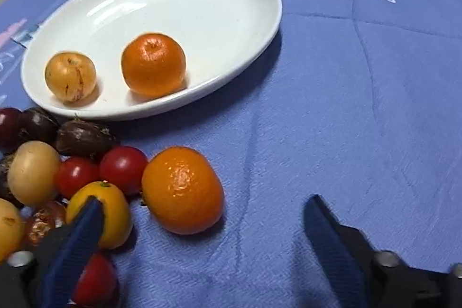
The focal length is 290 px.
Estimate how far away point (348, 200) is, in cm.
15.1
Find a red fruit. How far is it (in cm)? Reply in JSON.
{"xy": [97, 283], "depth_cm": 12.4}
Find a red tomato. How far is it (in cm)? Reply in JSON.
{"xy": [77, 171], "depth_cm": 16.5}
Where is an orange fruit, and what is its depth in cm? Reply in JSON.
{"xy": [182, 191], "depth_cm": 13.4}
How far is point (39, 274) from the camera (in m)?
0.065
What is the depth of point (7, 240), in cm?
13.9
